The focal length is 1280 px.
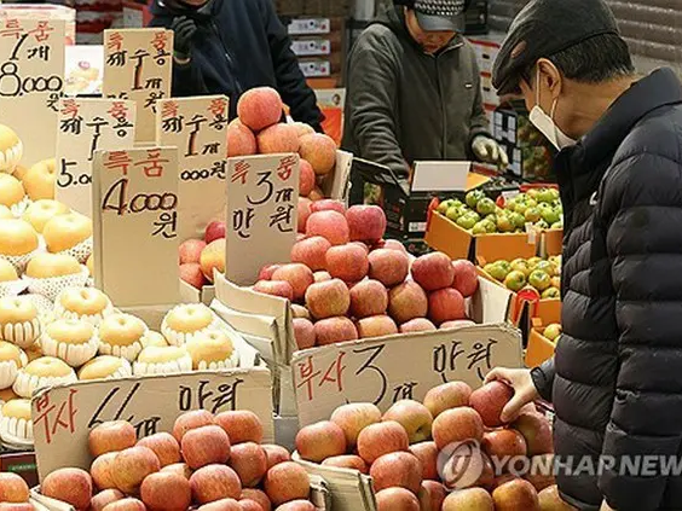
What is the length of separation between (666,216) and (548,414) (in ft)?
2.61

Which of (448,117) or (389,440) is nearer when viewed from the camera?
(389,440)

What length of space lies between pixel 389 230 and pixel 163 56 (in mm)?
1755

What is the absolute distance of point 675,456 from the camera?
7.09 feet

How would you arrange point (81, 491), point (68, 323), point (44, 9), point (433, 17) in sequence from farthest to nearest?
point (433, 17)
point (44, 9)
point (68, 323)
point (81, 491)

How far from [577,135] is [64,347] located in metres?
1.12

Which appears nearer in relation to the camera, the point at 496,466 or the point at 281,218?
the point at 496,466

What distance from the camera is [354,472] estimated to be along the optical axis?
2.28 m

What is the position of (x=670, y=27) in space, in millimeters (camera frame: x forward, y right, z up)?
(6114, 1572, 1090)

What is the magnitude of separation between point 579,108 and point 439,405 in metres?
0.69

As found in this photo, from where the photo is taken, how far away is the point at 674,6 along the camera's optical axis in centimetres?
608

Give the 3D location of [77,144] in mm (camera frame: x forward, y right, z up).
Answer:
(3237, -667, 282)

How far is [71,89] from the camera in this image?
3871mm

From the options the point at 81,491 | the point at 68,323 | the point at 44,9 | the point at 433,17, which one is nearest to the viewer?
the point at 81,491

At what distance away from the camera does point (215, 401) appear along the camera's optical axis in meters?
2.49

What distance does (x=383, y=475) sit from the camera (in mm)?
2348

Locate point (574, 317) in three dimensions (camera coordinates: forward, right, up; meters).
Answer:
(2.29, 0.42, -0.11)

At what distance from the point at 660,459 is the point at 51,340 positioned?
1.25 metres

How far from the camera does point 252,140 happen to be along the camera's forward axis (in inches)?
136

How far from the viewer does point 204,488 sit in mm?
2221

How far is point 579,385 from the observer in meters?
2.30

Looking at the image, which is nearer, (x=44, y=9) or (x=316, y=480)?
(x=316, y=480)

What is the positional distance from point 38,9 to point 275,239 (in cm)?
170
